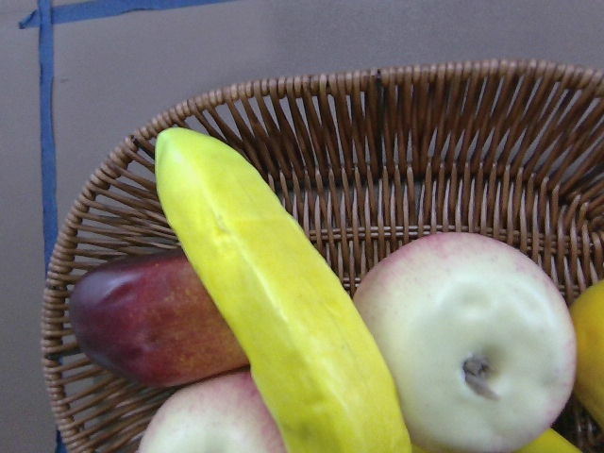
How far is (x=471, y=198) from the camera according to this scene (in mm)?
203

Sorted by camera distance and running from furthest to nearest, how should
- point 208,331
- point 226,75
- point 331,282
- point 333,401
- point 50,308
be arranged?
point 226,75, point 50,308, point 208,331, point 331,282, point 333,401

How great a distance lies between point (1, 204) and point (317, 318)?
0.747 feet

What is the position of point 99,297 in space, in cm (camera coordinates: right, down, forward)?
(-8.5, 3.0, 18.1)

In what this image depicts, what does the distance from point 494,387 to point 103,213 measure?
0.586 ft

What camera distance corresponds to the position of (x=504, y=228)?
0.661 ft

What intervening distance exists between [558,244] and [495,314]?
8.0 centimetres

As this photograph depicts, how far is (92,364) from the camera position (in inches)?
8.63

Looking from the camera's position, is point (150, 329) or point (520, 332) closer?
point (520, 332)

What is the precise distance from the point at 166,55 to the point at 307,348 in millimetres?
184

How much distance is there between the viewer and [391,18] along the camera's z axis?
0.702 ft

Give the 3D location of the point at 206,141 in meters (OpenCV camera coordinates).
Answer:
(-0.036, -0.031, 0.161)

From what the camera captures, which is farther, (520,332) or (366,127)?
(366,127)

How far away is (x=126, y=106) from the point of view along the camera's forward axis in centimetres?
24.2

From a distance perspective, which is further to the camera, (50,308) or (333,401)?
(50,308)

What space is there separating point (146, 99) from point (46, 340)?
0.133 m

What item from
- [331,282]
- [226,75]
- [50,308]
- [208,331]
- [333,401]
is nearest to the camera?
[333,401]

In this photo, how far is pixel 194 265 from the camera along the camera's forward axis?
0.151 meters

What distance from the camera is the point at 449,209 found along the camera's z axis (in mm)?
204

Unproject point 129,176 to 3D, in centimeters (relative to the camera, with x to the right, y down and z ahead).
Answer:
(-7.9, -2.2, 19.8)

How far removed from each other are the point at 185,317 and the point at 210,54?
141 mm

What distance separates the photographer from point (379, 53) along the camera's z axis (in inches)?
8.47

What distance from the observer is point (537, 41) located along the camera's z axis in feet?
0.663
